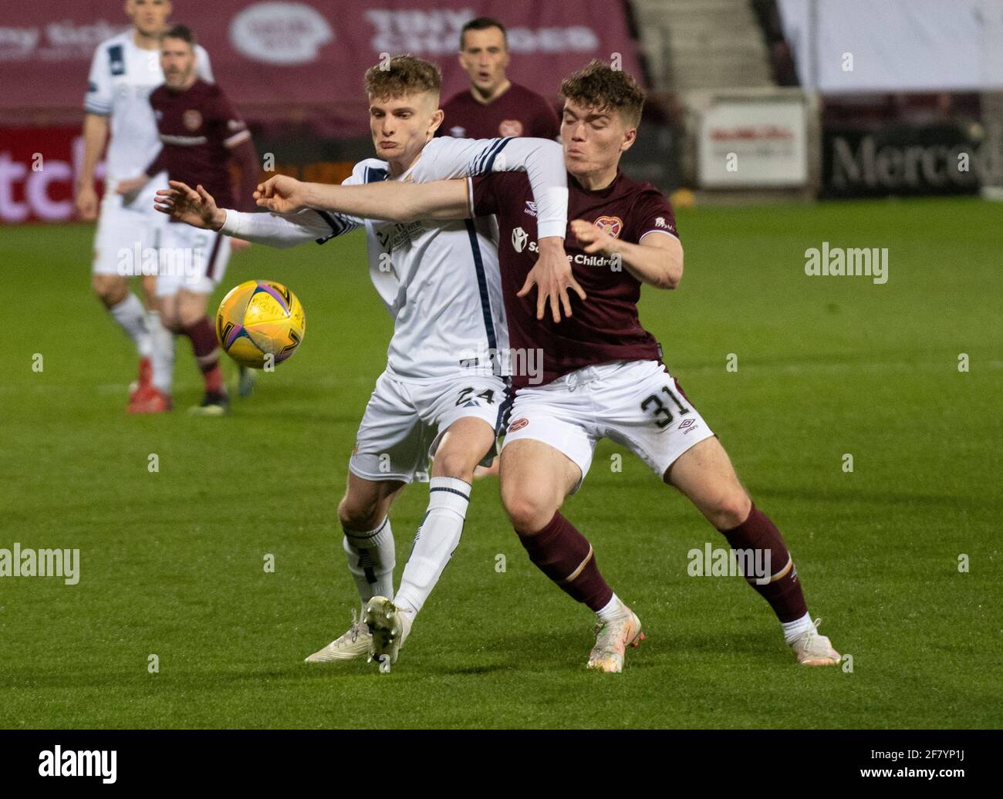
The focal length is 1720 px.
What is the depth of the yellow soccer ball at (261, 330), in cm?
575.4
